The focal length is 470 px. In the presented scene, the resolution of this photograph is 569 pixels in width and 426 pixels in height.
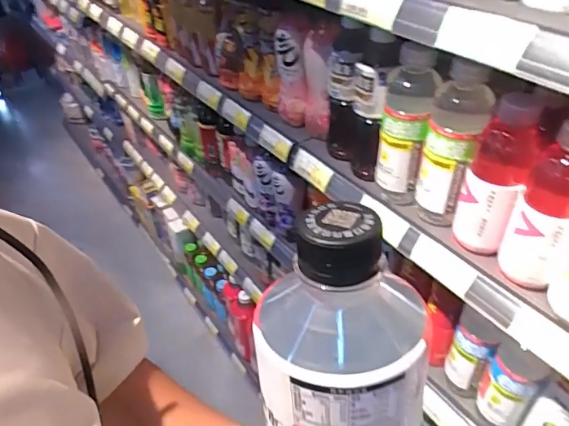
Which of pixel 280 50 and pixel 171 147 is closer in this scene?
pixel 280 50

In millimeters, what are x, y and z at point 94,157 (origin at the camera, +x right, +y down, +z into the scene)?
(-1035, -301, 2574)

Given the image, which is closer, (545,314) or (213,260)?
(545,314)

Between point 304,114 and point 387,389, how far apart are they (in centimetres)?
67.5

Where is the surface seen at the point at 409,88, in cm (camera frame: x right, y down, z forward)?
(15.1, -15.1, 57.0)

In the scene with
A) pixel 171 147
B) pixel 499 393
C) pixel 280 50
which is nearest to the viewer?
pixel 499 393

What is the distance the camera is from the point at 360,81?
0.612 metres

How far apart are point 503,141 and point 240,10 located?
521 mm

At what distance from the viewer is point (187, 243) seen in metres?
1.720

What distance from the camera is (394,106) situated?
60.2 cm

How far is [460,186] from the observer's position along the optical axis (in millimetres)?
559

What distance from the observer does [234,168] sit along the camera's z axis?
110.6cm

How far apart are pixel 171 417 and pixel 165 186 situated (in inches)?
52.29

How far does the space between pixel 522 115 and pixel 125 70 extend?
1.349 metres

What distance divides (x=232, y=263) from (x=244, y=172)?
0.364 meters

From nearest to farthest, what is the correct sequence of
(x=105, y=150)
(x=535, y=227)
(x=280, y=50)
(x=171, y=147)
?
(x=535, y=227) → (x=280, y=50) → (x=171, y=147) → (x=105, y=150)

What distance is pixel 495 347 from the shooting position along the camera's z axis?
25.11 inches

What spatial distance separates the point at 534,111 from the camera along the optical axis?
46.0cm

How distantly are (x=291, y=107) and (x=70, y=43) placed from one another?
1.478 m

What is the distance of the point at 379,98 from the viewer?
1.996 feet

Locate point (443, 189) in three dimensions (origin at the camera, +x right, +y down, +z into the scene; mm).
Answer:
(195, -29, 580)

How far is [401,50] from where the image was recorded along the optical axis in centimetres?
55.1

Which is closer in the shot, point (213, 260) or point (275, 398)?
point (275, 398)
